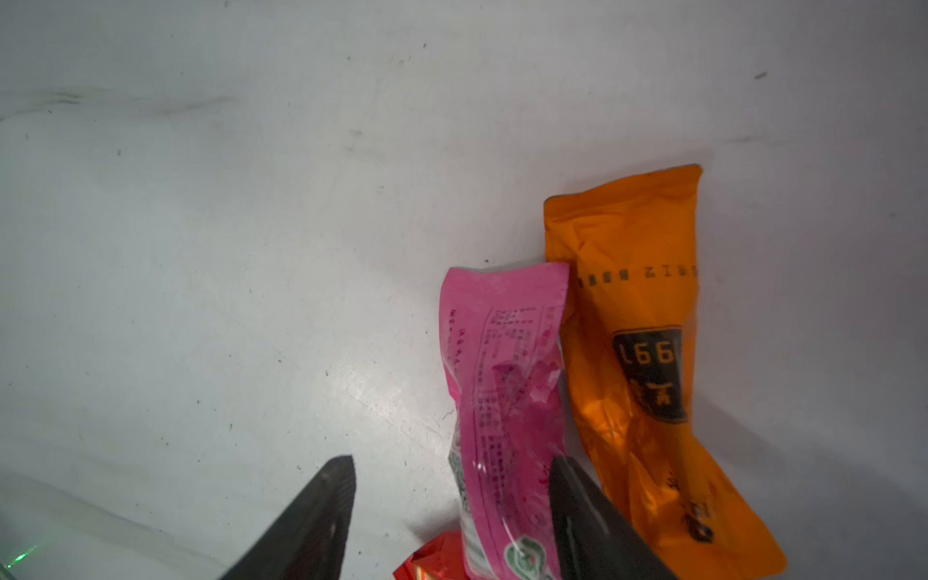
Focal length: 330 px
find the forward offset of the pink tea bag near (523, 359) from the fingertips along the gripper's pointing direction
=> 23 mm.
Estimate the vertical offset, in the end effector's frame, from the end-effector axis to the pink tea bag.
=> Up: 22 mm.
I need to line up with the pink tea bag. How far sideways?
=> Right: 22 mm.
